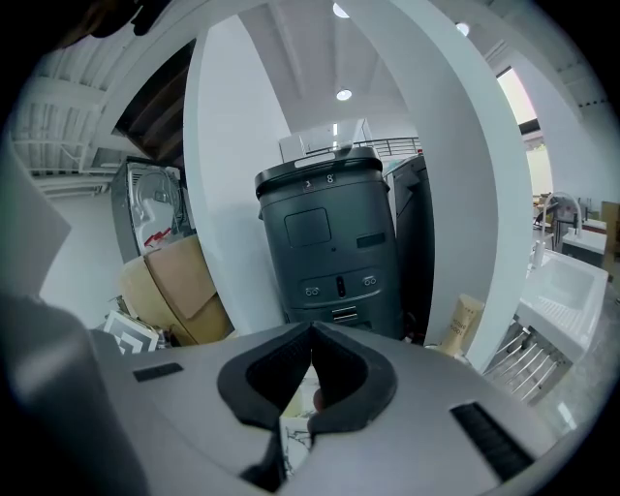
Estimate the camera's range to the surface at <271, 199>.
526 mm

Who's farther from the camera here, the surface at <242, 343> or the surface at <249, 319>?
the surface at <249, 319>

Taking depth into account, what's the distance between the surface at <242, 177> and the surface at <231, 162>?
109 mm

Calculate the distance from the surface at <214, 205> to the surface at <249, 319>.
504 mm

What's the distance to the surface at <242, 177> from the camera position?
710 mm

Compute the depth of the surface at <214, 205> in camera coordinates.
496 mm

Q: distance between the surface at <242, 343> and the surface at <271, 199>?
532 mm

